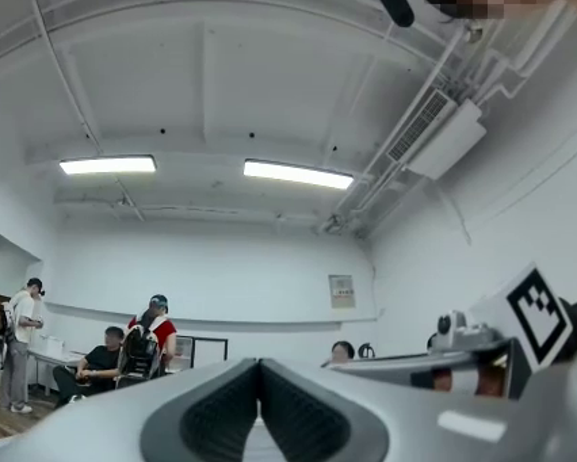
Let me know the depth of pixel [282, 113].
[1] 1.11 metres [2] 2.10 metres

2

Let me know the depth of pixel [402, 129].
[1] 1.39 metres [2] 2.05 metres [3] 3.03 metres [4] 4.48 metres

2

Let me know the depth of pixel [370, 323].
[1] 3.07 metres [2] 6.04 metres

1

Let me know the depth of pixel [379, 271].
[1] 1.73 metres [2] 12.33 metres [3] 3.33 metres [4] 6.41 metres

3

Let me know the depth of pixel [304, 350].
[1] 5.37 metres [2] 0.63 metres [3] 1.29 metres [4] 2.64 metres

4

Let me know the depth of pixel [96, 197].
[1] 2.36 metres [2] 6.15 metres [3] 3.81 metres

1

